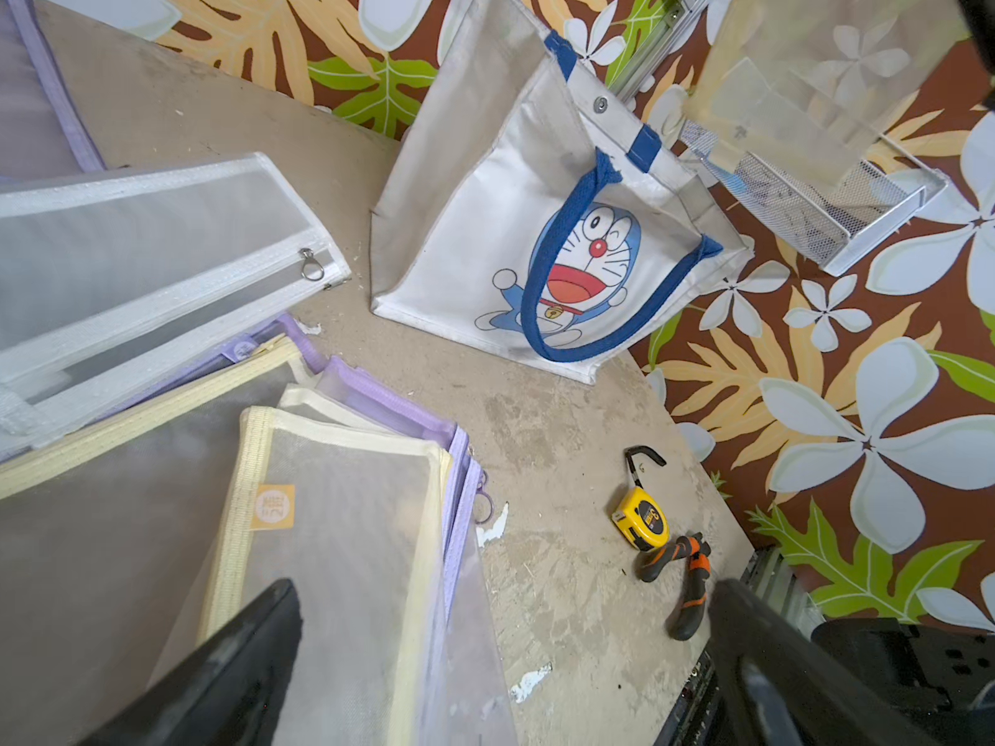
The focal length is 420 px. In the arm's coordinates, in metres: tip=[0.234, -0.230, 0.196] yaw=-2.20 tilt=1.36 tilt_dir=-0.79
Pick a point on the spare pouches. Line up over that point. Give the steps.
Spare pouches: at (333, 518)
Spot straight below the gripper: (270, 733)
Error right in the picture ≈ -0.012 m (measured parallel to the ground, though from here the point appears right of the landing spot)
Error up in the picture ≈ 0.078 m
Picture right, in the arm's axes = (cos(yaw), sin(yaw)) = (cos(-2.20), sin(-2.20)) = (-0.589, -0.808)
Picture up, in the arm's axes = (-sin(yaw), cos(yaw)) = (0.808, -0.589)
Move = error right * picture right + error up * picture up = -0.012 * (-0.589, -0.808) + 0.078 * (0.808, -0.589) = (0.070, -0.036) m
Goal = tip + move = (0.234, -0.230) + (0.070, -0.036) = (0.304, -0.266) m
Length of the move = sqrt(0.070^2 + (-0.036)^2) = 0.079 m
Lined up already (within 0.02 m)? 0.079 >= 0.02, so no
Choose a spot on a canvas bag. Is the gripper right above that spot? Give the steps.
Canvas bag: at (479, 259)
Spot straight below the gripper: (270, 733)
Error right in the picture ≈ 0.028 m
Error up in the picture ≈ 0.296 m
Picture right, in the arm's axes = (cos(yaw), sin(yaw)) = (cos(-2.20), sin(-2.20)) = (-0.589, -0.808)
Picture up, in the arm's axes = (-sin(yaw), cos(yaw)) = (0.808, -0.589)
Move = error right * picture right + error up * picture up = 0.028 * (-0.589, -0.808) + 0.296 * (0.808, -0.589) = (0.223, -0.197) m
Goal = tip + move = (0.234, -0.230) + (0.223, -0.197) = (0.457, -0.427) m
Length of the move = sqrt(0.223^2 + (-0.197)^2) = 0.298 m
Lined up (within 0.02 m)? 0.298 >= 0.02, so no
